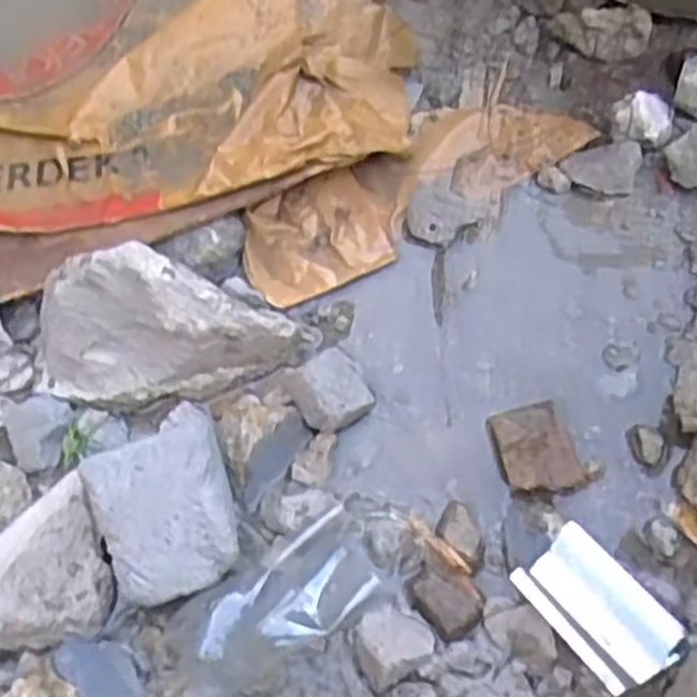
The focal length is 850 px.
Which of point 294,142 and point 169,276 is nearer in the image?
point 169,276

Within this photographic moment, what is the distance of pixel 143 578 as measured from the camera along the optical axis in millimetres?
521

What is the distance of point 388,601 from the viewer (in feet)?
1.763

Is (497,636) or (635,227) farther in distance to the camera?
(635,227)

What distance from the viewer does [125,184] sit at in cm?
62.8

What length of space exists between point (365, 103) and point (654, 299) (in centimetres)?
26.0

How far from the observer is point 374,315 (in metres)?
0.617

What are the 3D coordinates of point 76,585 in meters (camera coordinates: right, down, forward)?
(-0.174, 0.152, 0.547)

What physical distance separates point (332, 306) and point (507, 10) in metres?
0.290

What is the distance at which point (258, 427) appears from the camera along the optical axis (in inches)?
22.60

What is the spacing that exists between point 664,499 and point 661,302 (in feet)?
0.454

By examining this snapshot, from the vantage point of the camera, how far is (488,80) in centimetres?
67.2

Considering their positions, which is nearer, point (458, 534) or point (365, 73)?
point (458, 534)

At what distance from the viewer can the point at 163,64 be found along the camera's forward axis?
649mm

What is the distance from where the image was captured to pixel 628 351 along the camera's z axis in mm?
581

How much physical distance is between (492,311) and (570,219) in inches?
3.69

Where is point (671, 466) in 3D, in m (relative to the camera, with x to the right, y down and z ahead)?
(0.210, 0.077, 0.551)

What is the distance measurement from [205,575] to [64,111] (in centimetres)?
36.9

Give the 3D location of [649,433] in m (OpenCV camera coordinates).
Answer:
(0.194, 0.055, 0.548)

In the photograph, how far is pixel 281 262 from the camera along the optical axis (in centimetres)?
63.7

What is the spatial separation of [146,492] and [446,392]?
212 mm
